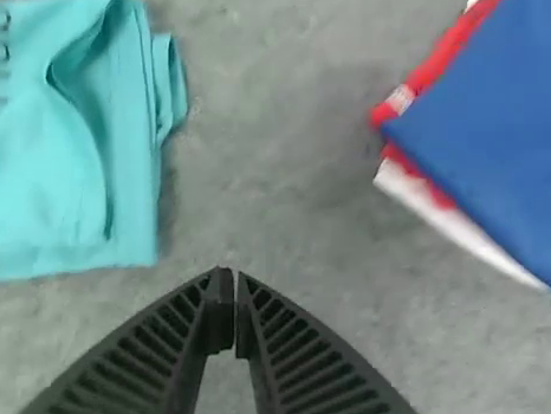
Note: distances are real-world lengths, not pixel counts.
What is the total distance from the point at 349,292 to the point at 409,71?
0.470ft

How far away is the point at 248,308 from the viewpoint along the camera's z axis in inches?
4.70

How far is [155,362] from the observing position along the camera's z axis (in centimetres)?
9.9

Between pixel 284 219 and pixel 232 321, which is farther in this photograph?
pixel 284 219

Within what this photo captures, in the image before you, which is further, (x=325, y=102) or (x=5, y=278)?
(x=325, y=102)

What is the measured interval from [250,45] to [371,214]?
0.12 metres

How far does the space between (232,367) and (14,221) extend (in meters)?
0.13

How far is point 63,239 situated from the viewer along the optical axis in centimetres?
26.2

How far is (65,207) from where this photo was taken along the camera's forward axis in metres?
0.27

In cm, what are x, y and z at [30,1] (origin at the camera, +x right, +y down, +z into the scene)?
(-12.9, -10.8, 27.9)

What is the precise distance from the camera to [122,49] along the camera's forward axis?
0.932 ft

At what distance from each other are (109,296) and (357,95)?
0.18 meters

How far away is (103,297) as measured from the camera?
0.27 meters

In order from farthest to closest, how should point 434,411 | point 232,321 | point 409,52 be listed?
point 409,52, point 434,411, point 232,321

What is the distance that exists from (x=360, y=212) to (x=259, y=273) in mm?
68

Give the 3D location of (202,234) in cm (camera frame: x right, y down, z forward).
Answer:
(-3.9, 1.5, 28.6)

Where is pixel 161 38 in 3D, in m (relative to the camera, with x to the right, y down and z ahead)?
(-0.062, -0.092, 0.288)

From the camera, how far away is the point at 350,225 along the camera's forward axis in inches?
11.91

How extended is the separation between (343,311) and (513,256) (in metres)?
0.09

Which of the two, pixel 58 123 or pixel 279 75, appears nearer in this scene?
pixel 58 123

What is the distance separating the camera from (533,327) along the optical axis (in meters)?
0.31

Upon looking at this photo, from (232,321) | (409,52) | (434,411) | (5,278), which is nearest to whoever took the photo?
(232,321)

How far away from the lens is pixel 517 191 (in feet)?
0.87
